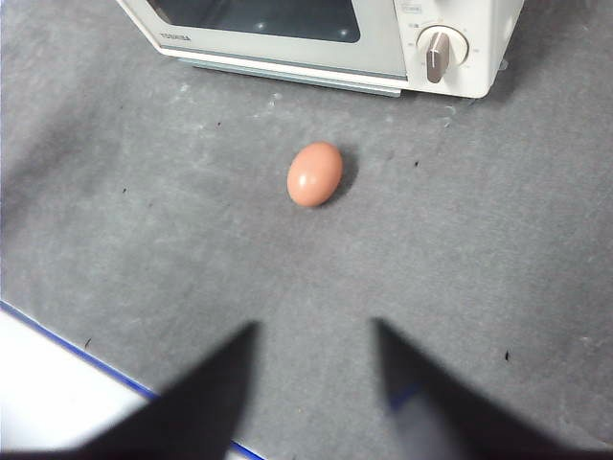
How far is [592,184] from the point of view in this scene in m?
0.312

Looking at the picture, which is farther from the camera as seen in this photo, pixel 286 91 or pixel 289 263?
pixel 286 91

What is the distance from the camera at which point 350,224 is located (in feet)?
1.179

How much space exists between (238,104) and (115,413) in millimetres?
311

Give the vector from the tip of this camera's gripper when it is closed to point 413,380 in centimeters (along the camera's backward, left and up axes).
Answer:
(3.8, -1.8, 0.0)

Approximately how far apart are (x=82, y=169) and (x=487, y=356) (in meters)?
0.452

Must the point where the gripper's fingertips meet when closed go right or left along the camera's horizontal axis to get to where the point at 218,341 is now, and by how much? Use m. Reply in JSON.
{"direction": "left", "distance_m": 0.079}

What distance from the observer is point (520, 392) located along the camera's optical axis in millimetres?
274

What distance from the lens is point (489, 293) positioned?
0.304 m

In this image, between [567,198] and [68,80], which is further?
[68,80]

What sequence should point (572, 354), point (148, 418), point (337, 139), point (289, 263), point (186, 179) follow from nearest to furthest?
point (148, 418) → point (572, 354) → point (289, 263) → point (337, 139) → point (186, 179)

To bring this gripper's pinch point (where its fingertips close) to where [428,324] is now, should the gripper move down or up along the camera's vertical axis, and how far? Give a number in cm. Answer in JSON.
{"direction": "down", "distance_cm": 3.8}

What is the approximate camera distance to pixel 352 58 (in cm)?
36.5

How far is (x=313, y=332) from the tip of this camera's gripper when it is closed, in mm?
214

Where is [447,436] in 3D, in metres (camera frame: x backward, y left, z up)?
(-0.068, -0.021, -0.033)

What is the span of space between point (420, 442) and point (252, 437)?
10.46 inches

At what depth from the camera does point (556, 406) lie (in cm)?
26.5

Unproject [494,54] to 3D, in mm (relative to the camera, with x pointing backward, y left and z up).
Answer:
(-303, -126, 122)

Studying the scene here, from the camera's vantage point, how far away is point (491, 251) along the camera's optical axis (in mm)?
315

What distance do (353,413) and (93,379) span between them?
0.228 m

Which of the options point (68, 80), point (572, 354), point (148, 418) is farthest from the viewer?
point (68, 80)

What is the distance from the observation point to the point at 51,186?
493mm

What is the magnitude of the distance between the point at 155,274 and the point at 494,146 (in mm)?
314

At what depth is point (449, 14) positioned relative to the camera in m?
0.280

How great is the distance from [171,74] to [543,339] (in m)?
0.465

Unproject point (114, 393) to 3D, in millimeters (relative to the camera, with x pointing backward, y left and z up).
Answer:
(-361, 166, -137)

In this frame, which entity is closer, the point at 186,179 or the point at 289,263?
the point at 289,263
